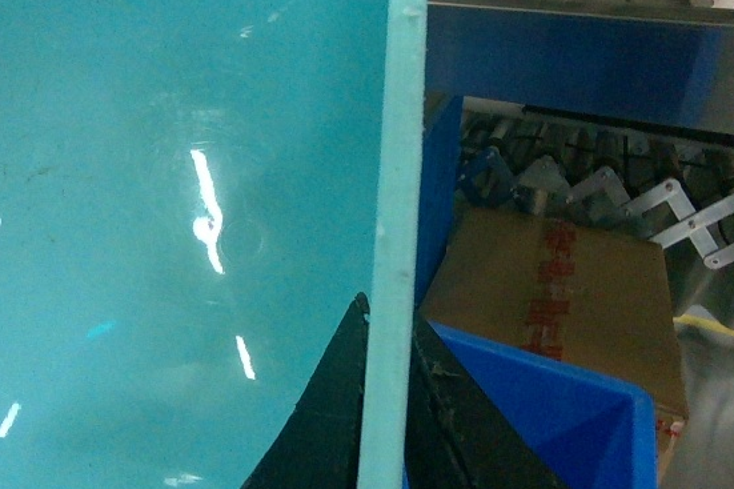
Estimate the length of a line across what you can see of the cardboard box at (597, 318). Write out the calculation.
Physical size ≈ 43.8 cm
Endpoints: (460, 226), (680, 373)
Size in the image = sqrt((680 - 460)^2 + (373 - 226)^2) = 265 px
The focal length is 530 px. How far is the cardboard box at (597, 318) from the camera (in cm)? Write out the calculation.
Distance = focal length * physical size / size in the image = 530 * 43.8 / 265 = 87.6 cm
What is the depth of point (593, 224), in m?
1.068
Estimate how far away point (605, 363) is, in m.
0.741
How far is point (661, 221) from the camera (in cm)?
101.7
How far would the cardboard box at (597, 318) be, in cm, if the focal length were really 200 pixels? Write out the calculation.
Distance = focal length * physical size / size in the image = 200 * 43.8 / 265 = 33.1 cm
